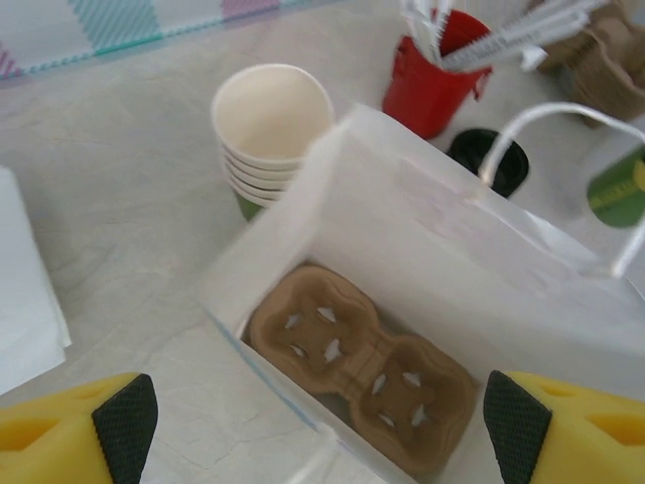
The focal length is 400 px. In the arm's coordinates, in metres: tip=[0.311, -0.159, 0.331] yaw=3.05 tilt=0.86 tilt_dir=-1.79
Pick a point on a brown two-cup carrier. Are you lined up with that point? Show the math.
Brown two-cup carrier: at (363, 368)
Spot straight below the gripper: (273, 403)
Offset right in the image ≈ 0.080 m
Offset up in the image ≈ 0.028 m
Image right, in the arm's axes = (cos(yaw), sin(yaw)) = (cos(3.05), sin(3.05)) = (-0.996, 0.091)
Image up, in the arm's axes = (-sin(yaw), cos(yaw)) = (-0.091, -0.996)
Move = offset right × image right + offset up × image up = 0.080 × (-0.996, 0.091) + 0.028 × (-0.091, -0.996) = (-0.082, -0.021) m
Target = tip + move = (0.311, -0.159) + (-0.082, -0.021) = (0.229, -0.180) m
Distance to move = √((-0.082)² + (-0.021)²) = 0.085 m
Lined up (within 0.02 m)? 0.085 ≥ 0.02, so no
